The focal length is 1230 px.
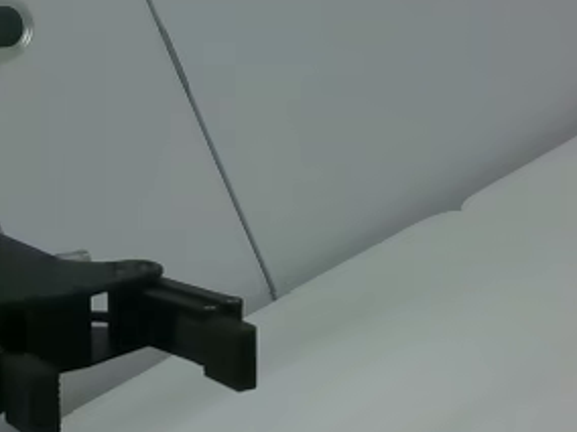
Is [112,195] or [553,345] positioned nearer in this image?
[553,345]

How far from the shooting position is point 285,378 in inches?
32.77

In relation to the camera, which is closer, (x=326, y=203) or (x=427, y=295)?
(x=427, y=295)

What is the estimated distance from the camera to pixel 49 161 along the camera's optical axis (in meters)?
0.920

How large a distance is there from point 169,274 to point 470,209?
0.246 m

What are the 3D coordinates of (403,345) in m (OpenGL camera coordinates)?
(0.073, -0.084, -0.802)

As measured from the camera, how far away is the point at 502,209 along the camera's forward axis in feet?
3.179

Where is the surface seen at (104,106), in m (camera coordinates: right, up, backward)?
(-0.140, 0.084, -0.930)

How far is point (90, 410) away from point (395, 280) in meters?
0.249

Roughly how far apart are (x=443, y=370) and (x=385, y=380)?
1.58 inches

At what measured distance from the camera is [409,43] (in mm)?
1022

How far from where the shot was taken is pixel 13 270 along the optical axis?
433mm

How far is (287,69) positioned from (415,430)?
0.385 m

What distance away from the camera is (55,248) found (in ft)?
3.048

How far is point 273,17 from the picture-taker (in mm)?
973

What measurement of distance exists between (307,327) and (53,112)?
0.249m

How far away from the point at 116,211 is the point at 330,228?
0.183m

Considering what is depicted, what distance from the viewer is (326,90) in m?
1.000

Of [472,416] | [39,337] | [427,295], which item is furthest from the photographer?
[427,295]

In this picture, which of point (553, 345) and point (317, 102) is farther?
point (317, 102)

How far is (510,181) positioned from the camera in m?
1.028

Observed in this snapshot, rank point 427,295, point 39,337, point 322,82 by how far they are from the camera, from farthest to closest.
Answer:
point 322,82, point 427,295, point 39,337

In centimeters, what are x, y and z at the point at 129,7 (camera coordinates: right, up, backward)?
(-12.1, 15.9, -92.6)
